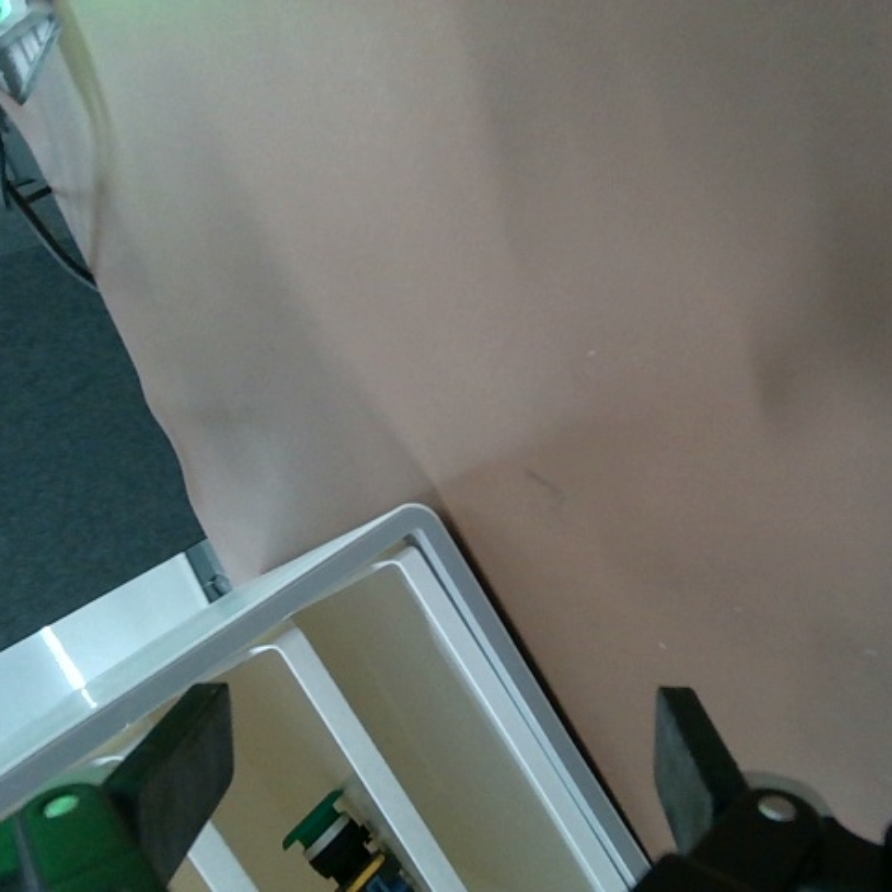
How far left or right should I steer the arm to line up with the green-capped button at (329, 829)? 74 millimeters to the left
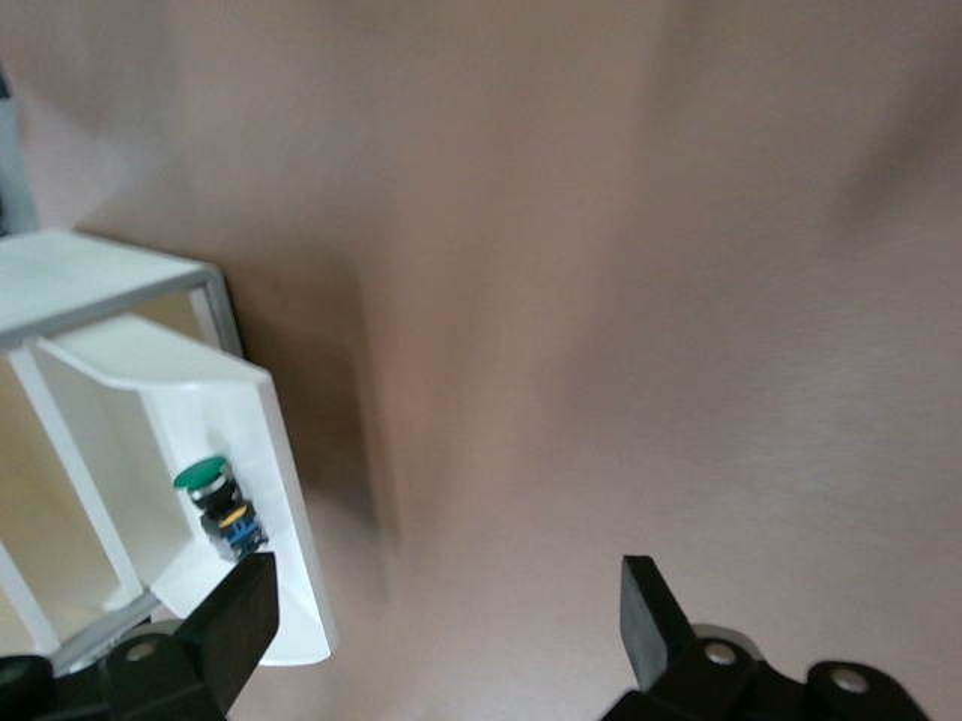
How far left or right should I steer the arm to line up with the button at (221, 505)? 187 millimeters to the left
